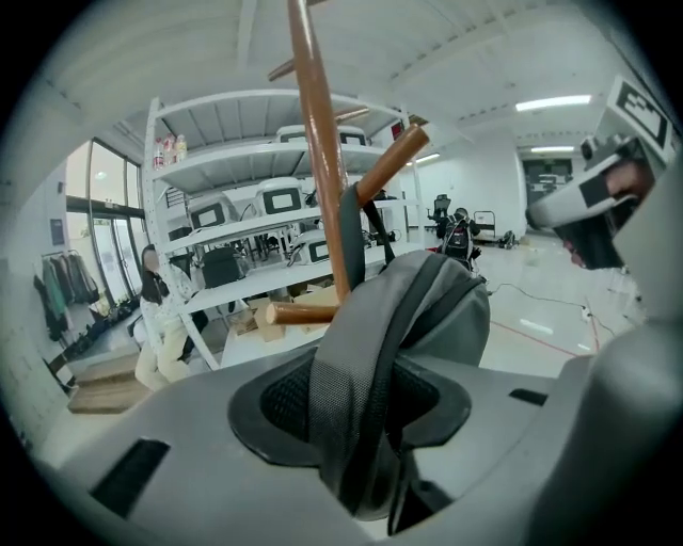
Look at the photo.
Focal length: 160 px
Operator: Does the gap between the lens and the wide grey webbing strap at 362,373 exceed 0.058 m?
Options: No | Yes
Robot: Yes
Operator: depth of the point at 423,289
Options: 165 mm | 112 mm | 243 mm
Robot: 112 mm
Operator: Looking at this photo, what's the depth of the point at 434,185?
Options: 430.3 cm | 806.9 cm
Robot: 430.3 cm
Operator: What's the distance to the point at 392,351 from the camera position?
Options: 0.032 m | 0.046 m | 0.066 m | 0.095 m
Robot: 0.095 m
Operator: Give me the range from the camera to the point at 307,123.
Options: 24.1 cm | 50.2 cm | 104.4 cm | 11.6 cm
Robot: 11.6 cm
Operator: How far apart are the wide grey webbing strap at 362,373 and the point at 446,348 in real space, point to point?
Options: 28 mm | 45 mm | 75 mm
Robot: 75 mm
